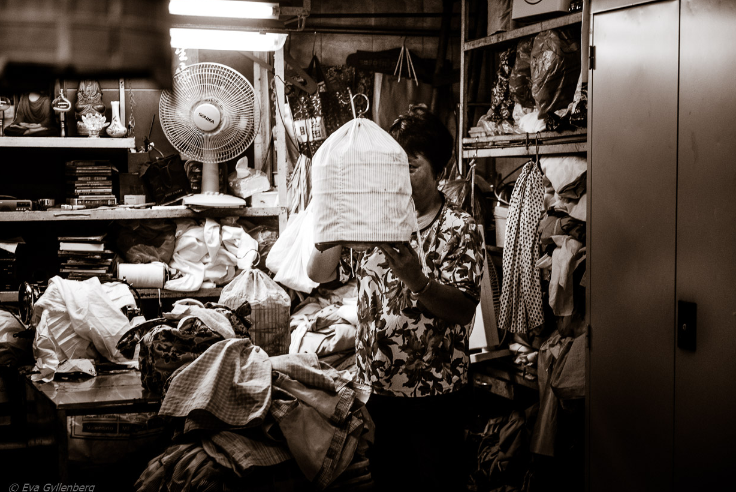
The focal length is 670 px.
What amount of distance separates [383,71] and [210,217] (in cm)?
176

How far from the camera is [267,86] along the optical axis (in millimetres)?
4747

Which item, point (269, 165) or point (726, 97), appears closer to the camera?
point (726, 97)

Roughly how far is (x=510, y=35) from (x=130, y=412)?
2768mm

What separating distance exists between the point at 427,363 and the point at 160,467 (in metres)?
0.91

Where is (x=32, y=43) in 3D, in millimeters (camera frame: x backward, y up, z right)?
(-618, 186, -308)

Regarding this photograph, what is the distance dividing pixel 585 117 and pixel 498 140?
73 centimetres

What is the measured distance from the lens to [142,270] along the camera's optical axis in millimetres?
4188

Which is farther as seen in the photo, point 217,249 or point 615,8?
point 217,249

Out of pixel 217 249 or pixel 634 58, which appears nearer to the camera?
pixel 634 58

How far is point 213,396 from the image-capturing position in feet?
6.00

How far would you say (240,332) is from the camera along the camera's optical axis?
249 cm

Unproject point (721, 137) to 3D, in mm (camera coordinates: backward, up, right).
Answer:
(-2164, 351, 1147)

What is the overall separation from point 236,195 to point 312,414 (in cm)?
291

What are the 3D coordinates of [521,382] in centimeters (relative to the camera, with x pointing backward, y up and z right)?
(-356, -73, 82)

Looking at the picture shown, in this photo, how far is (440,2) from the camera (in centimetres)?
529

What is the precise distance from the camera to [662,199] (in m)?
2.40

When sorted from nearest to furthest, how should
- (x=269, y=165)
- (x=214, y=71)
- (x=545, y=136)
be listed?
(x=545, y=136), (x=214, y=71), (x=269, y=165)

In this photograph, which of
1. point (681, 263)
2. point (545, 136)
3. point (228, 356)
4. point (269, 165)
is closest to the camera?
point (228, 356)

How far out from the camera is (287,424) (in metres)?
1.86

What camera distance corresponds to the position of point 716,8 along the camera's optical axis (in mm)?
2181

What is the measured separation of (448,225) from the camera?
7.50ft

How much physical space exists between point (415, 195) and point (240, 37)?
5.78 ft
